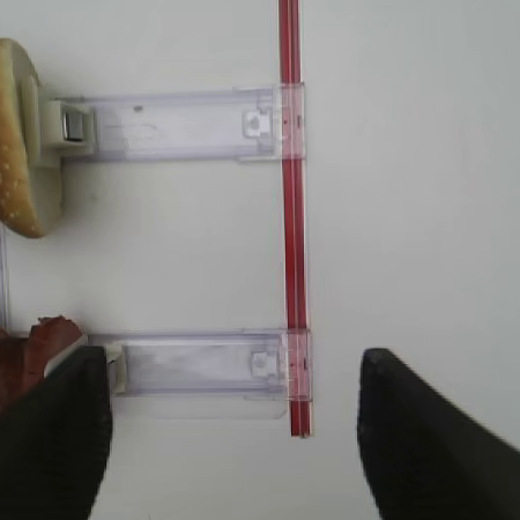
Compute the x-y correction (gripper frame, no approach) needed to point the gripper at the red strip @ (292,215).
3.1 cm right; 2.5 cm down.
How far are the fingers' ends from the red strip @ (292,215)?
18.4 cm.
